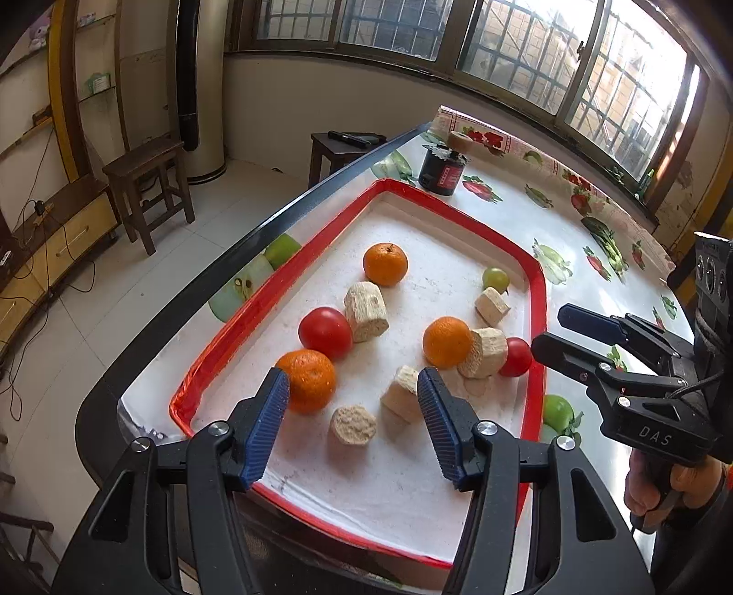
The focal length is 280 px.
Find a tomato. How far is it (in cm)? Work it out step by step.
Location: (324, 329)
Opposite edges: (302, 320), (352, 342)
Span in pixels = sqrt((352 - 302)^2 + (342 - 320)^2) = 55 px
Real span: about 3.4 cm
Depth = focal length * real span / span in pixels = 280 * 3.4 / 55 = 17.3 cm
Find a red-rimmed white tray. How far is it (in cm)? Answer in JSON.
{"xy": [383, 496], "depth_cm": 13.3}
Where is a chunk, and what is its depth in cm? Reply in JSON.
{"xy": [487, 356], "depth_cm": 17.2}
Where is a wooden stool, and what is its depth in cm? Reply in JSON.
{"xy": [151, 155], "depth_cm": 91.9}
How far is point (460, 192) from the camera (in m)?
0.39
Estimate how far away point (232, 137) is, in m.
1.67
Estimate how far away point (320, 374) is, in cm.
14.4
